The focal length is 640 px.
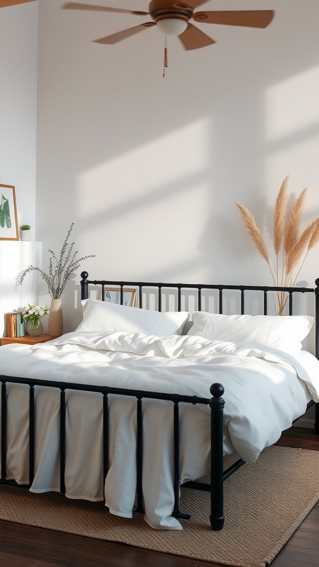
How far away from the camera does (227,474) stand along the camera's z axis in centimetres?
285

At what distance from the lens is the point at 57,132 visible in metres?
5.43

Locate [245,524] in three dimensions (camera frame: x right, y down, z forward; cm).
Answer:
(38, 106, 282)

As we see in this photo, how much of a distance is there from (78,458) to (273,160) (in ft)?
8.75

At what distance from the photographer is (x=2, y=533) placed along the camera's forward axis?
2.72 m

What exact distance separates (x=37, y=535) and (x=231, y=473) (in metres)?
0.89

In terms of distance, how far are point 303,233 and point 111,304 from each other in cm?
149

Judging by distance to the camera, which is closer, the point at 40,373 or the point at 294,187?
the point at 40,373

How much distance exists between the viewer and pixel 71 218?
17.7 ft

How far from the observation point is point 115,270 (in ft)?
17.1

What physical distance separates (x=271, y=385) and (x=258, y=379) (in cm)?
11

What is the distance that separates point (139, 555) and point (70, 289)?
124 inches

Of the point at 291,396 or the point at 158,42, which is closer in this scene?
the point at 291,396

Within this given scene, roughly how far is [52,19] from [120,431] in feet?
13.0

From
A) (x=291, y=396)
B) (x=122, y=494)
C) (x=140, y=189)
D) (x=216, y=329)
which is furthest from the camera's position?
(x=140, y=189)

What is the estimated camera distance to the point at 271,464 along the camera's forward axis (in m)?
3.66

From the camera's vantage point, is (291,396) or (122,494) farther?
(291,396)

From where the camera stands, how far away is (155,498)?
271 cm

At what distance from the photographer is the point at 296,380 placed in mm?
3674

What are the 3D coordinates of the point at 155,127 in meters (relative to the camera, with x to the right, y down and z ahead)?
(-0.03, -1.23, 5.02)

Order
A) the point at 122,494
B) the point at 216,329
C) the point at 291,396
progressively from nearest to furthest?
1. the point at 122,494
2. the point at 291,396
3. the point at 216,329

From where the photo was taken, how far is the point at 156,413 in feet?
9.23

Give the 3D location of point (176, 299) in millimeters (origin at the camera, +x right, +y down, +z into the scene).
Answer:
(136, 127, 4984)
